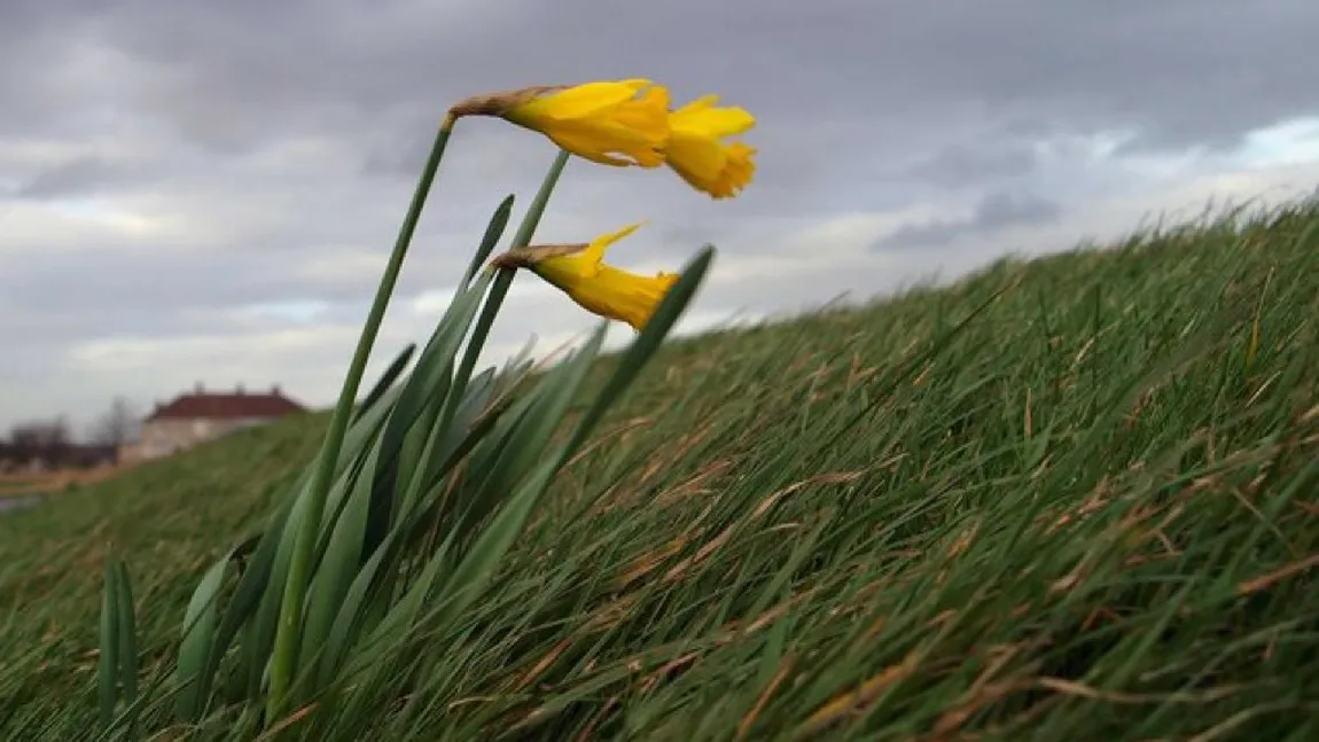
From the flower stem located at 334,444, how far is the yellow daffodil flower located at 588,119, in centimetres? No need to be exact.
18
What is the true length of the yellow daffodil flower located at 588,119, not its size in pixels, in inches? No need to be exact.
3
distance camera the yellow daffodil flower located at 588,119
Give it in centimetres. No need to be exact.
82
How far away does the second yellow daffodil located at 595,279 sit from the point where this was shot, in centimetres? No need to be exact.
83
